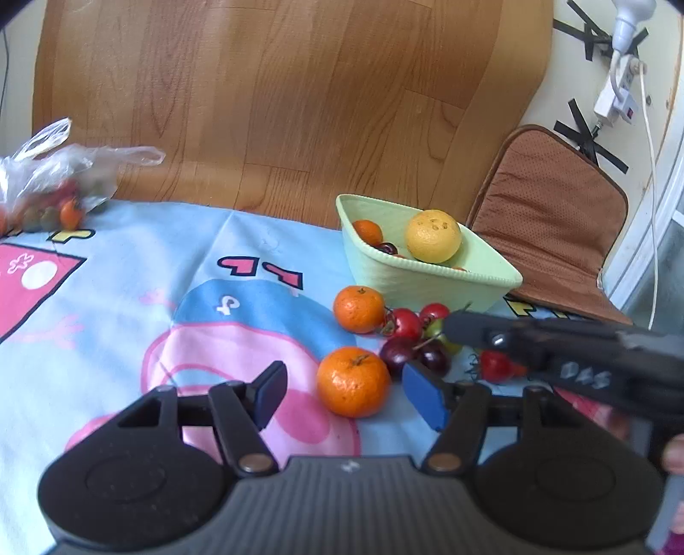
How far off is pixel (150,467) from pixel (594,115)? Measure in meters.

0.637 m

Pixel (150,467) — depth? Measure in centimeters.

4.9 cm

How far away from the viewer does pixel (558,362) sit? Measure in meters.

0.105 m

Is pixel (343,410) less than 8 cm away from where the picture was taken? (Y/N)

N

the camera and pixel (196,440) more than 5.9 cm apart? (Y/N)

Y

